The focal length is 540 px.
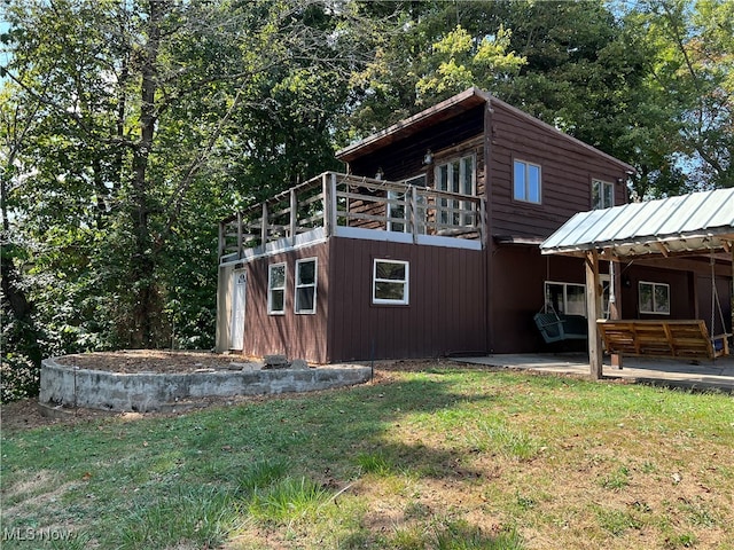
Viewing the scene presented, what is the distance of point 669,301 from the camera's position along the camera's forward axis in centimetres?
1658

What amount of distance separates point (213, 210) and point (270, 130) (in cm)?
478

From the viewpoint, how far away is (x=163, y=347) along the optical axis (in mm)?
16969

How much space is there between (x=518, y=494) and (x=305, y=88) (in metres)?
18.7

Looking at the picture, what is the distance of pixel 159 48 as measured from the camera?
1536cm

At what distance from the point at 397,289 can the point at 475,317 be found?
7.35 ft

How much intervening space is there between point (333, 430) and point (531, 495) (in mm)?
2291

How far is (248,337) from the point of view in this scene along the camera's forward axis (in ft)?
44.1

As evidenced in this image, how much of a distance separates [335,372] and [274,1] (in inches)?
552

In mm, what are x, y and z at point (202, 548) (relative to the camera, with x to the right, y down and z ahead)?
(-936, 1555, 3051)

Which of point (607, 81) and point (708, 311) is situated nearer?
point (708, 311)

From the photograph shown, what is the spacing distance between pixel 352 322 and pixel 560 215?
7039 mm

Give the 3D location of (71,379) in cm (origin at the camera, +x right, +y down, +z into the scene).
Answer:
(-490, 174, 890)

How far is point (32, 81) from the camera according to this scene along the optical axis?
50.3 ft

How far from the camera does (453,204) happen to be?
13.8 metres

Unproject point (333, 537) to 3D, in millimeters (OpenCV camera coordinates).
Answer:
(-193, 1500, 3059)

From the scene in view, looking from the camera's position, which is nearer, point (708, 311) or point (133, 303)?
point (133, 303)

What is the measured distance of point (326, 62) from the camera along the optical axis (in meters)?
17.0

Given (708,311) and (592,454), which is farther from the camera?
(708,311)

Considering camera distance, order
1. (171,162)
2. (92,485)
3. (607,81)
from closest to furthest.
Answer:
1. (92,485)
2. (171,162)
3. (607,81)

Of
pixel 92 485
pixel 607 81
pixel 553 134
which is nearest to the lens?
pixel 92 485

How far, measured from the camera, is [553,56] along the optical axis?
23.0m

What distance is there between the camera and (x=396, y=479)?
3773mm
